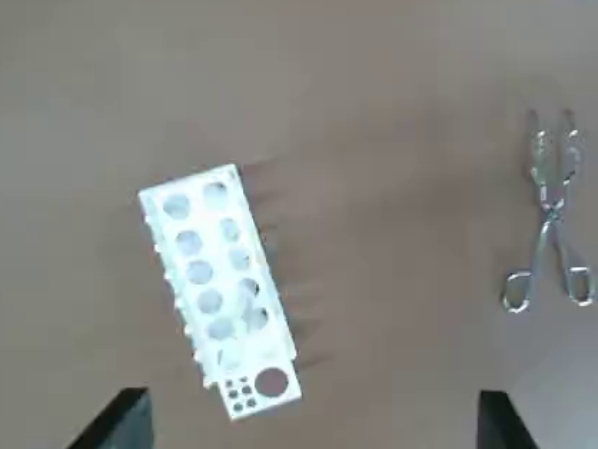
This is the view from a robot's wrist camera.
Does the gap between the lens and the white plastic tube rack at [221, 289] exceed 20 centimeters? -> Yes.
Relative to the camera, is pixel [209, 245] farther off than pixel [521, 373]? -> No.
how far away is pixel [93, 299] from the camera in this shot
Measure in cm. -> 59.6
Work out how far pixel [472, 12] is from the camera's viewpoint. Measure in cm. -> 56.5
